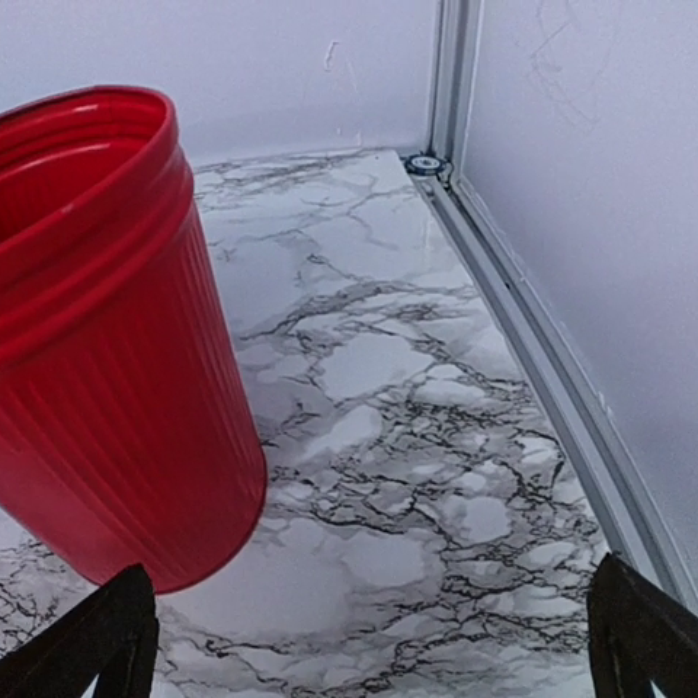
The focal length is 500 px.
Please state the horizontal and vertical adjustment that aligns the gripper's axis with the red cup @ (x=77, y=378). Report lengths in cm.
6.2cm left / 4.0cm up
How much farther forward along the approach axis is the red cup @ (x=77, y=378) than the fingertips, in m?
about 0.021m
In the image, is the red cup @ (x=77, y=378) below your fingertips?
no
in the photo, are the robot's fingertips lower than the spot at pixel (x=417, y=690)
no
